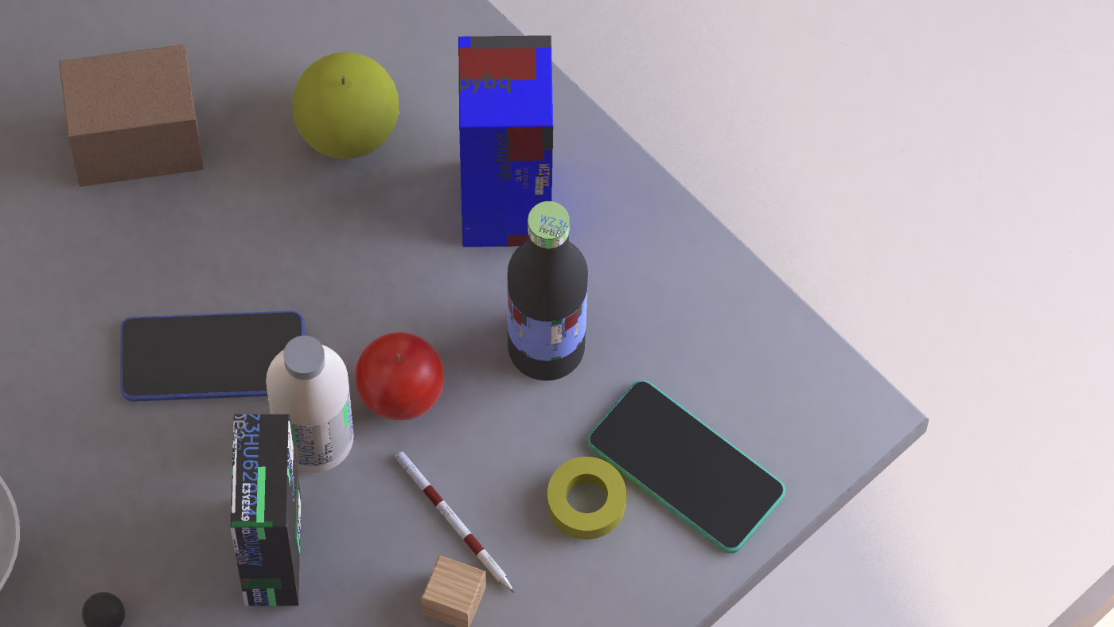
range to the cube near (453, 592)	9.9 feet.
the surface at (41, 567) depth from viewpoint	10.0 feet.
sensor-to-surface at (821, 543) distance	12.8 feet.
